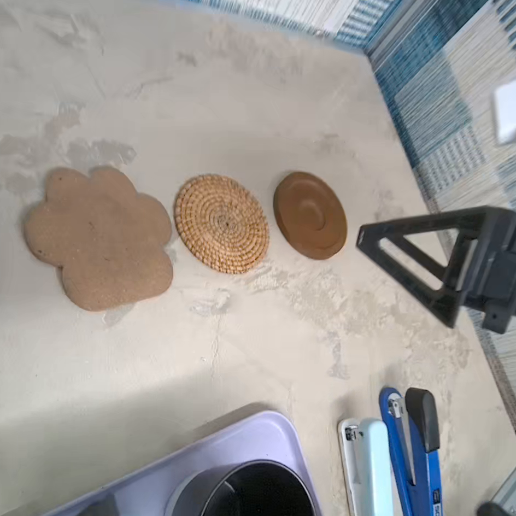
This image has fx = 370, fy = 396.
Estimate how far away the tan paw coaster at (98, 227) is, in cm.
32.8
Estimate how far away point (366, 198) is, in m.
0.552
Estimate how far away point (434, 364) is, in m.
0.537
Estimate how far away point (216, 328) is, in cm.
36.4
